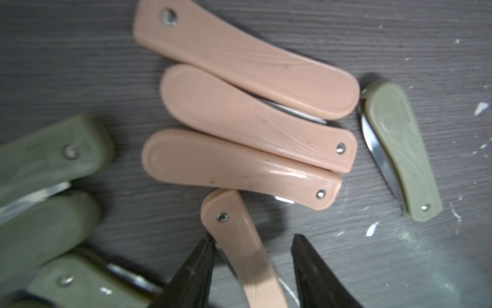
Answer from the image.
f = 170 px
Lining up the fingers on the peach knife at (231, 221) means moving them 9 mm to the left and 21 mm up.
The range from the camera to the peach knife is 83 mm.
